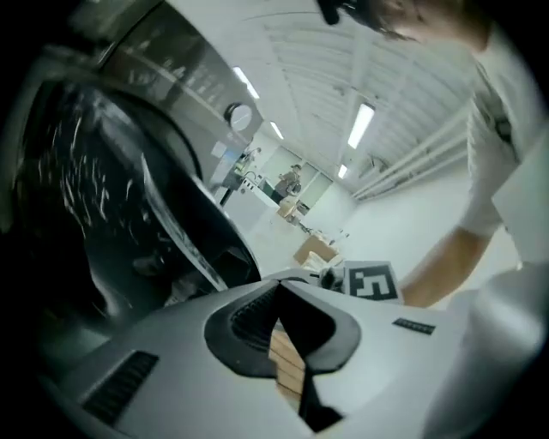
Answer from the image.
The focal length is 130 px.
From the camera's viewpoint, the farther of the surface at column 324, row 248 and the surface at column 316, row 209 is the surface at column 316, row 209.
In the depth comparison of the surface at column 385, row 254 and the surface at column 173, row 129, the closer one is the surface at column 173, row 129.
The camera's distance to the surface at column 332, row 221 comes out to 4.5 meters.
